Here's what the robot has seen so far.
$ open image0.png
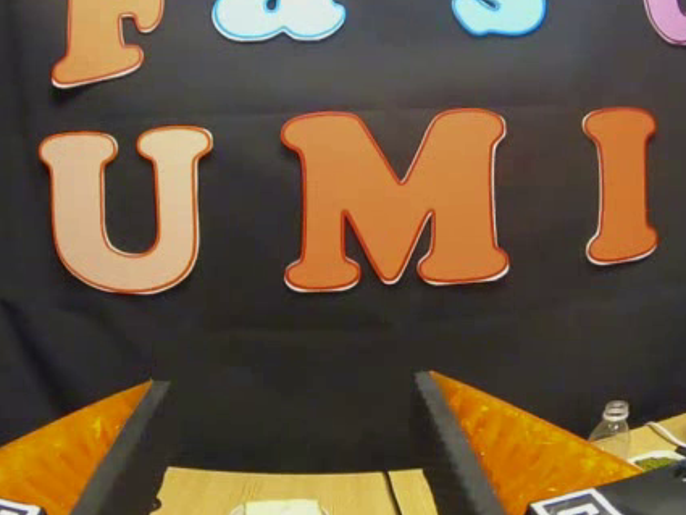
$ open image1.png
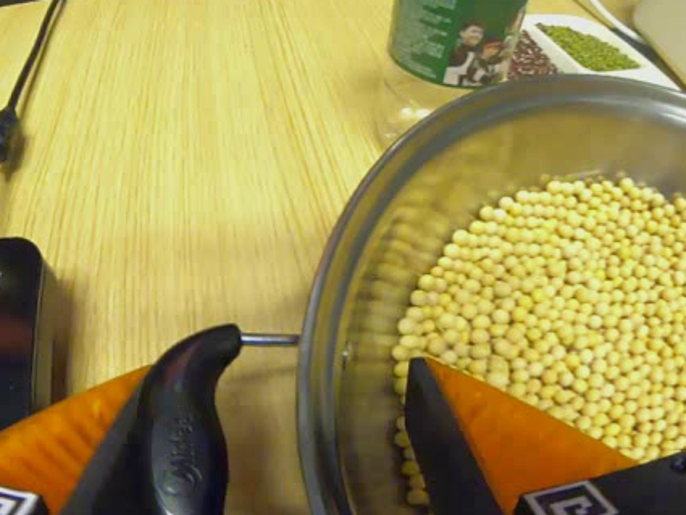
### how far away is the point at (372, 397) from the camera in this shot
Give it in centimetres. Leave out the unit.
17.2

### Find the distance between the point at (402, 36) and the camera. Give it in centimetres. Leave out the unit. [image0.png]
74.5

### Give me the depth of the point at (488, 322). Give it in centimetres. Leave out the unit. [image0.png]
79.2

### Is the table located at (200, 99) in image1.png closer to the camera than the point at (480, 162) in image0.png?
yes

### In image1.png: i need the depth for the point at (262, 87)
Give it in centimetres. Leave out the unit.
29.2

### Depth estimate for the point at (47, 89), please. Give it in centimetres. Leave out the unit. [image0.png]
72.9

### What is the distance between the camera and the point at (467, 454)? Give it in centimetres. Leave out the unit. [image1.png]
10.4

